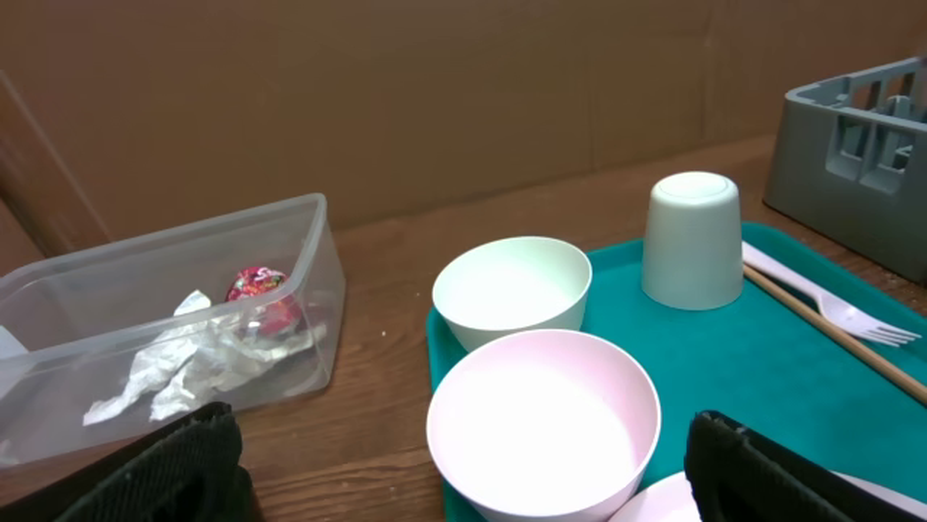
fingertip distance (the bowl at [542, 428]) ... 20 cm
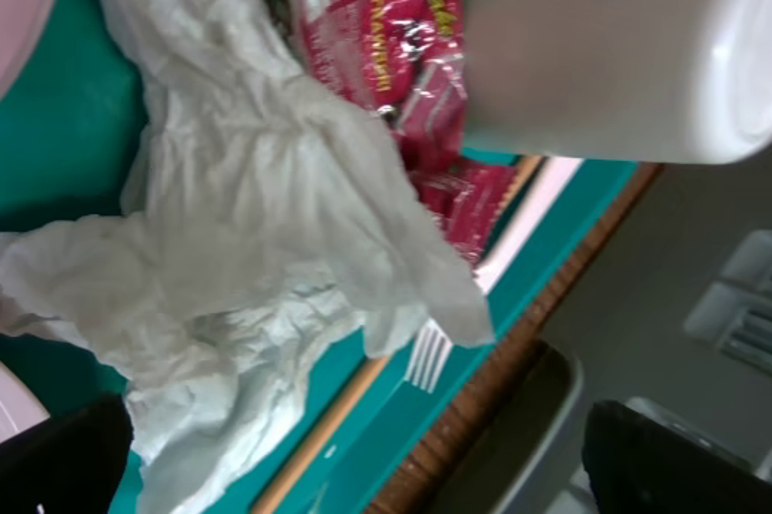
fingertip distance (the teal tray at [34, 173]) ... 10 cm
